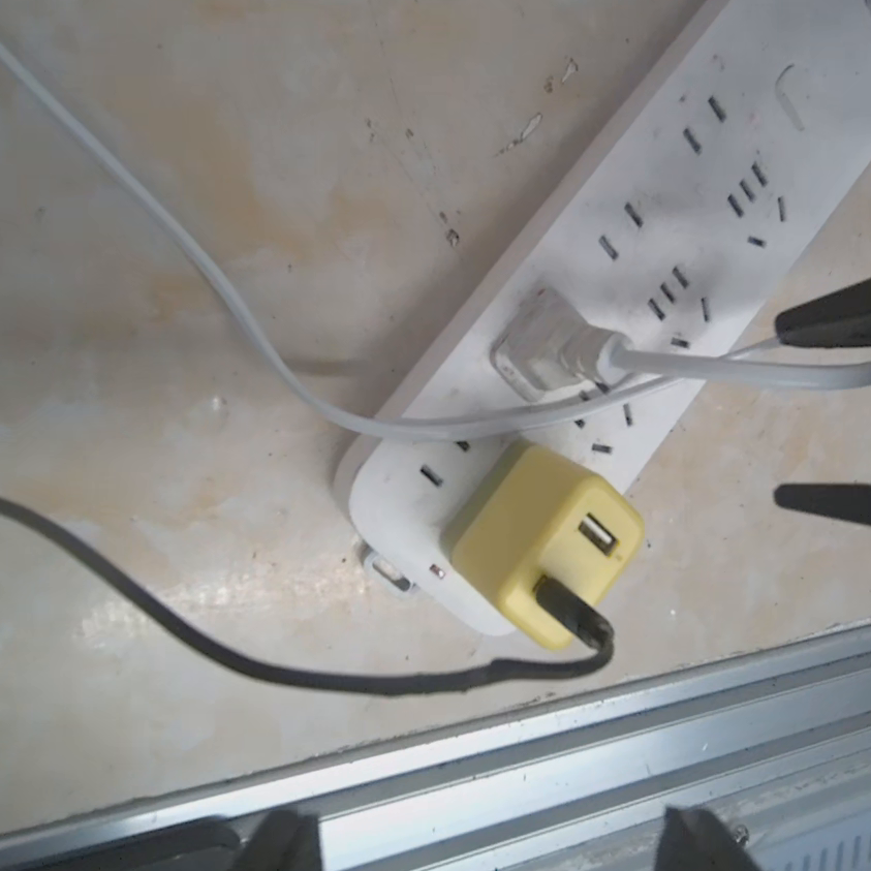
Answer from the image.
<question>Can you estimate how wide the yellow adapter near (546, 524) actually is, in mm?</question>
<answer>47 millimetres</answer>
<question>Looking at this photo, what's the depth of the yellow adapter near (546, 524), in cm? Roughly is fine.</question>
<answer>18 centimetres from the camera.</answer>
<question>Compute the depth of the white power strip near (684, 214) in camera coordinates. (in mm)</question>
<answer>It's 225 millimetres away.</answer>
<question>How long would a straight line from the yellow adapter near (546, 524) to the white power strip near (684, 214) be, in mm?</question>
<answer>Approximately 111 millimetres.</answer>
